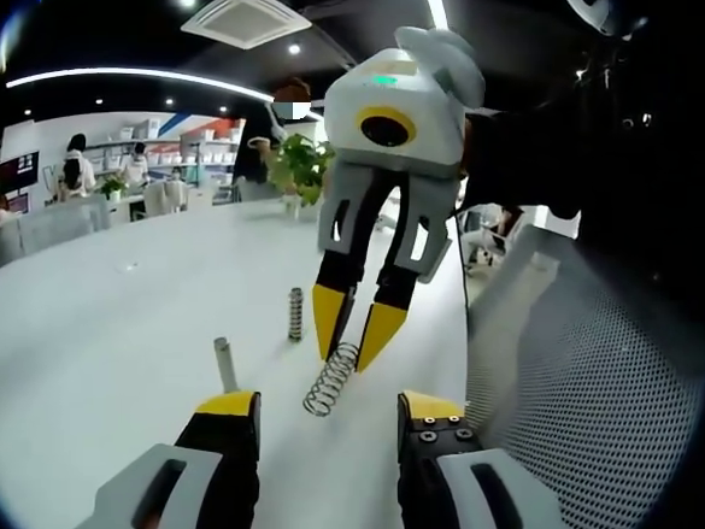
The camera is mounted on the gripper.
What is the depth value of pixel [335, 119]? No need to be exact. Reply in plain English.
Pixel [335, 119] appears at a camera distance of 11 cm.
how far away is pixel [139, 193] from the camera in this shot
No need to be exact. Reply in plain English.
The camera's distance to pixel [139, 193] comes out to 213 cm.
Judging by depth only, is pixel [459, 317] nearer to the viewer than pixel [165, 212]? (Y/N)
Y.
